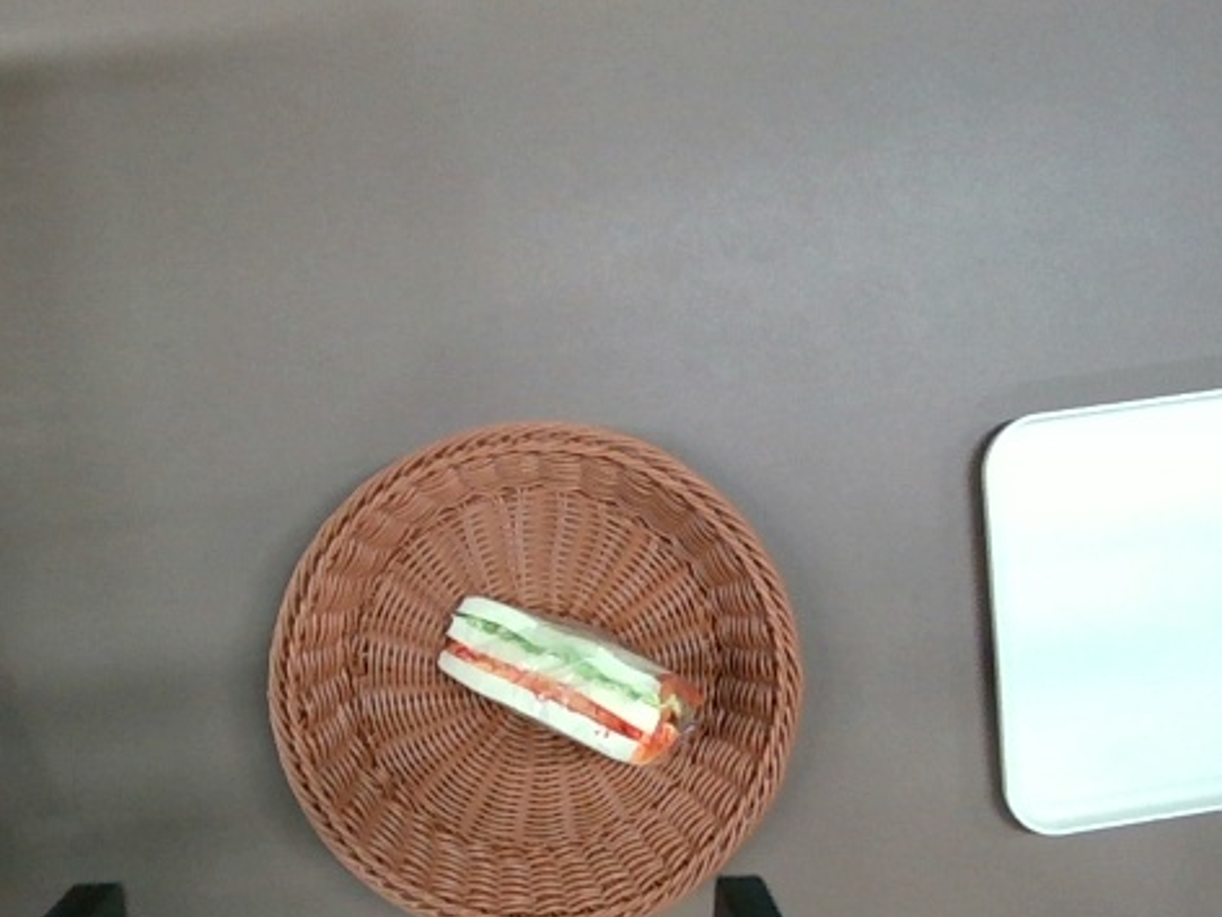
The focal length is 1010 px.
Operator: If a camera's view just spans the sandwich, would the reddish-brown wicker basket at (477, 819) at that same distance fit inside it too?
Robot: no
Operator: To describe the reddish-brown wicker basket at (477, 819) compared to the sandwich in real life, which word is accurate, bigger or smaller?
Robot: bigger
